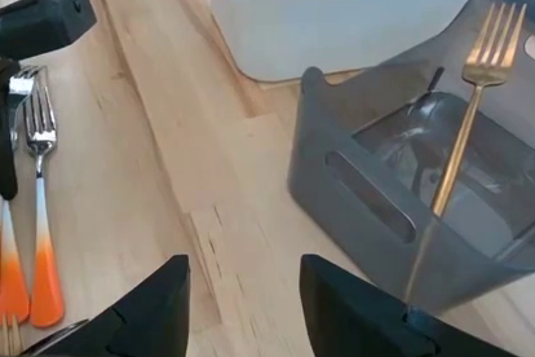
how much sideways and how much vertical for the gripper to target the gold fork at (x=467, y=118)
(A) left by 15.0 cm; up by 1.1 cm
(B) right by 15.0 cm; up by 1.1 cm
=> B
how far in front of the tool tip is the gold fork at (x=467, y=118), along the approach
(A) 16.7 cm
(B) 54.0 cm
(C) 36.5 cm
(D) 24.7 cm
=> A
